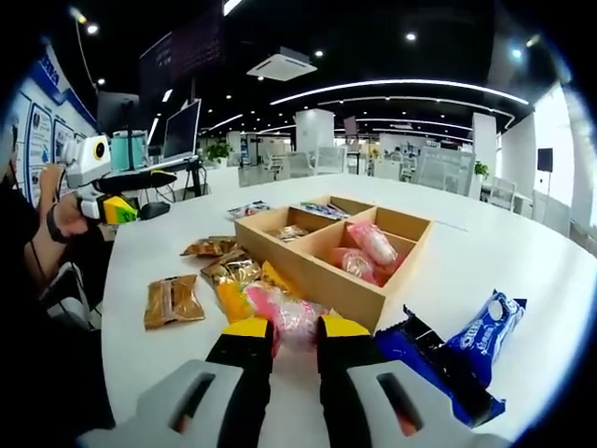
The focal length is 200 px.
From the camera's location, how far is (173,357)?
10.4 cm

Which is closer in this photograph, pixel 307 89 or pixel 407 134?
pixel 307 89

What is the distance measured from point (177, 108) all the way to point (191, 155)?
489.7cm

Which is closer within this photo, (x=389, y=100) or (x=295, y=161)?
(x=295, y=161)

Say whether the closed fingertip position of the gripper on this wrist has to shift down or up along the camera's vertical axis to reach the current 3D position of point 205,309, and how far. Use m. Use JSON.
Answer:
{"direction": "down", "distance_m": 0.022}

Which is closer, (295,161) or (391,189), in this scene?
(391,189)

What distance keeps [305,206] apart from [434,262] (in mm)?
209

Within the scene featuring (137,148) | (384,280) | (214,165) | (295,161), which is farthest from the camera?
(295,161)

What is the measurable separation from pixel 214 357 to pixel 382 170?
5.662 m

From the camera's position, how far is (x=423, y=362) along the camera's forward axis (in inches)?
2.56

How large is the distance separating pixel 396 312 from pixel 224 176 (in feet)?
6.764

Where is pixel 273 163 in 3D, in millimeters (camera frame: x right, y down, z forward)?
(-529, -1511, 4473)

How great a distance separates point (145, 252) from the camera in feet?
0.843

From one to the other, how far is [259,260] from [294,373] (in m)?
0.134

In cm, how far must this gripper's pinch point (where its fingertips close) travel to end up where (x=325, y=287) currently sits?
2.7

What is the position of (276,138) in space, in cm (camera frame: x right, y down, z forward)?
(-55.8, -254.6, 520.6)

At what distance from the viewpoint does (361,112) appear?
16.233 ft

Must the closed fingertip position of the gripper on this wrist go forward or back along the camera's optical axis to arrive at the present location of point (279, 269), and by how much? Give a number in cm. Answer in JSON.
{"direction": "forward", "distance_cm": 6.4}

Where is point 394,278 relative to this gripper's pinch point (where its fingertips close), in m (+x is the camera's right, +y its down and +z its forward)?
(0.061, -0.018, 0.001)

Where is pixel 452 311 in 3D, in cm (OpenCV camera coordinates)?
(15.5, 8.3, 13.4)

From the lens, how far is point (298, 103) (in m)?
4.722

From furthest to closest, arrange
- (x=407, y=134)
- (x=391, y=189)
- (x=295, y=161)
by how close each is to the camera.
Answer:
(x=407, y=134)
(x=295, y=161)
(x=391, y=189)

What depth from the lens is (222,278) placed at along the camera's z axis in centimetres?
18.4

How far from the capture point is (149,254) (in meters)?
0.252

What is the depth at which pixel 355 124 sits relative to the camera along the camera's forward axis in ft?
9.512

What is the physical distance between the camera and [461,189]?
847 millimetres

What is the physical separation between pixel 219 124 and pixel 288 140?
6.976ft
